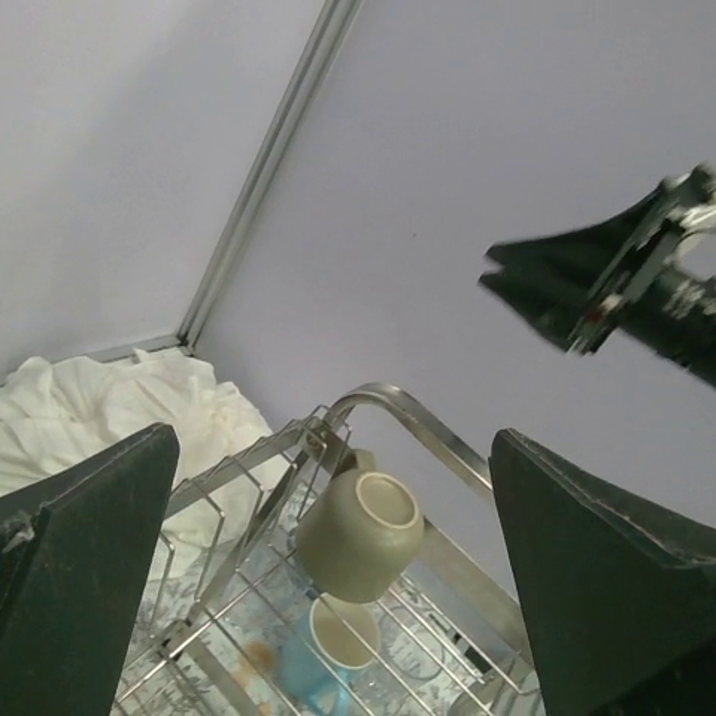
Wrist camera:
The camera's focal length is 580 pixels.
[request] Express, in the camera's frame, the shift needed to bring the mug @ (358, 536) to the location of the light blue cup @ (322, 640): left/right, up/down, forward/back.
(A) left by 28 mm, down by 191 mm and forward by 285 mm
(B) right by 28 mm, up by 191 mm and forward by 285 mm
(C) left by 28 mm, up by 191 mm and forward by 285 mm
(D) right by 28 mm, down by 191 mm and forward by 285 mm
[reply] A
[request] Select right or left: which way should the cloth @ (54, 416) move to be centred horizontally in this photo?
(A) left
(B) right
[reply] B
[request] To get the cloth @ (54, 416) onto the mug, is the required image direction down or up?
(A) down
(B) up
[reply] A
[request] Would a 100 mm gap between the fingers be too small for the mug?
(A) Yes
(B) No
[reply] B
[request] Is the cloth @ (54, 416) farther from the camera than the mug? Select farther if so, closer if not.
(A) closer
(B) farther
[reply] B
